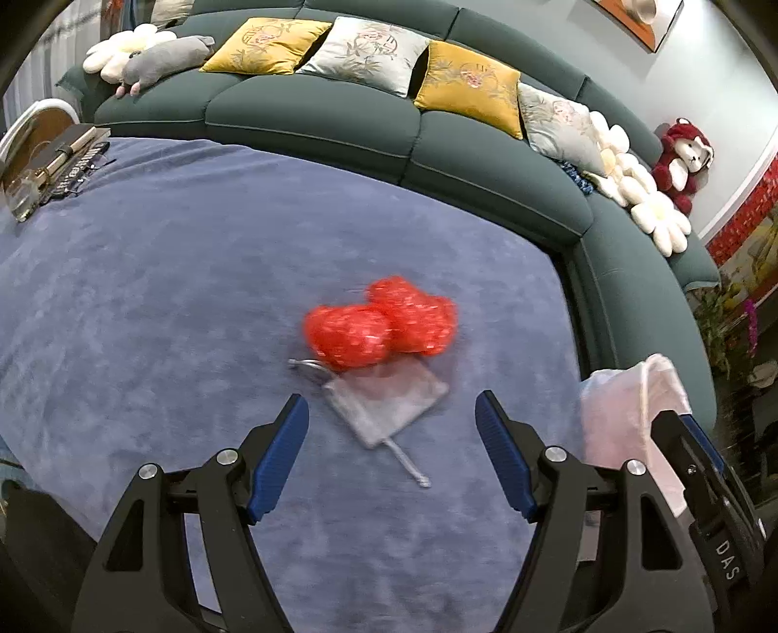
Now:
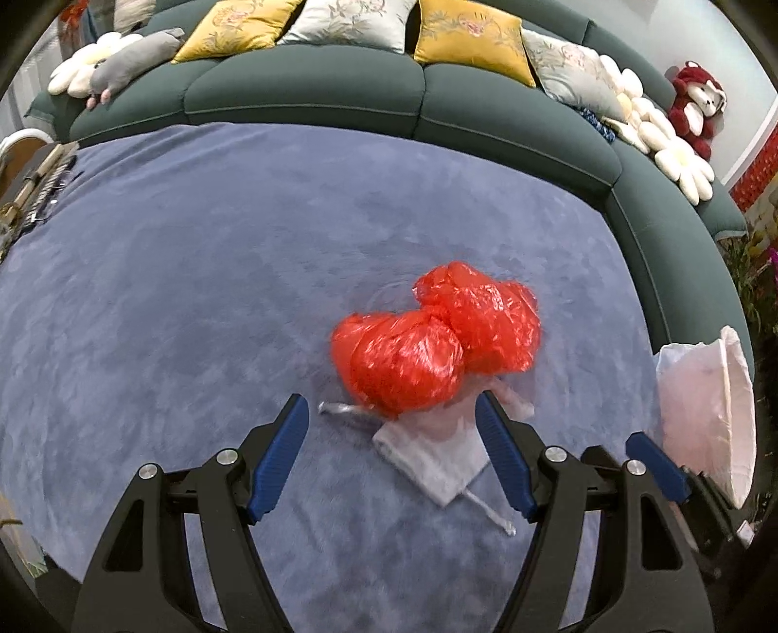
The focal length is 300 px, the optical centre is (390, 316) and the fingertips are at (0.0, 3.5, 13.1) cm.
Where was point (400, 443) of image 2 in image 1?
[342, 393]
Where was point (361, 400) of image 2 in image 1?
[319, 357]
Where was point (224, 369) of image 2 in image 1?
[225, 330]
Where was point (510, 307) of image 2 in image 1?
[429, 309]
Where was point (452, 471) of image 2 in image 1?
[378, 421]
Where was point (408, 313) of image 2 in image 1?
[357, 305]
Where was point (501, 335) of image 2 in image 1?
[418, 326]
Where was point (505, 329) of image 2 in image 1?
[422, 323]
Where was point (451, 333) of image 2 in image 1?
[384, 320]
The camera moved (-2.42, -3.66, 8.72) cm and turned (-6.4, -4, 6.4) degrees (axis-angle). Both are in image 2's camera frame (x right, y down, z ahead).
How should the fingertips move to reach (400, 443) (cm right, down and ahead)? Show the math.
Same point in image 1: (342, 393)
Lens distortion: small
Without the rotation = (342, 393) rotated by (6.4, 4, -6.4) degrees = (371, 361)
Parallax in y = 361 − 443 = -82 px
Pixels from centre = 361 − 316 = 45 px
Depth = (focal length × move down − pixels from centre × move ahead) ÷ parallax = (300 × (-3.66) − 45 × 8.72) ÷ (-82) = (-1098 − 392.4) ÷ (-82) = -1490.4 ÷ (-82) = 18.2 cm
Right of the camera ≈ 0.7 cm
Down from the camera ≈ 8.3 cm
Offset = (right, down, depth) − fingertips = (0.7, 8.3, 18.2) − (0.0, 3.5, 13.1) = (0.7, 4.8, 5.1) cm
Between the fingers? no
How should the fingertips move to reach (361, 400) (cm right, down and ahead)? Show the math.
Same point in image 1: (319, 357)
Lens distortion: small
Without the rotation = (319, 357) rotated by (6.4, 4, -6.4) degrees = (344, 329)
Parallax in y = 329 − 400 = -71 px
Pixels from centre = 329 − 316 = 13 px
Depth = (focal length × move down − pixels from centre × move ahead) ÷ parallax = (300 × (-3.66) − 13 × 8.72) ÷ (-71) = (-1098 − 113.36) ÷ (-71) = -1211.36 ÷ (-71) = 17.1 cm
Right of the camera ≈ -1.7 cm
Down from the camera ≈ 4.9 cm
Offset = (right, down, depth) − fingertips = (-1.7, 4.9, 17.1) − (0.0, 3.5, 13.1) = (-1.7, 1.4, 4.0) cm
Between the fingers? no
